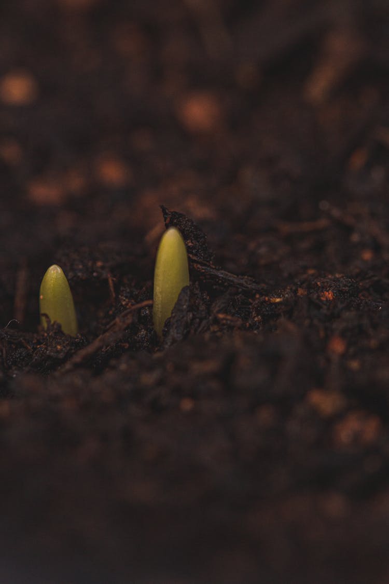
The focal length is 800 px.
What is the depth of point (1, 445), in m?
0.142
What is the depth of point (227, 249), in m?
0.215
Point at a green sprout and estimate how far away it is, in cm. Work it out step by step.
Pixel: (169, 276)
Opposite edges: (158, 336), (176, 229)
Apparent size = √((176 − 158)² + (336 − 229)²) = 109 px
Real size ≈ 2.4 cm
Depth = focal length × real size / apparent size = 800 × 2.4 / 109 = 17.6 cm
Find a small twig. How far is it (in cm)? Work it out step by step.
Pixel: (105, 337)
Opposite edges: (57, 374), (151, 300)
Apparent size = √((151 − 57)² + (374 − 300)²) = 120 px
Real size ≈ 2.6 cm
Depth = focal length × real size / apparent size = 800 × 2.6 / 120 = 17.3 cm
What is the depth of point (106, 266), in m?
0.201
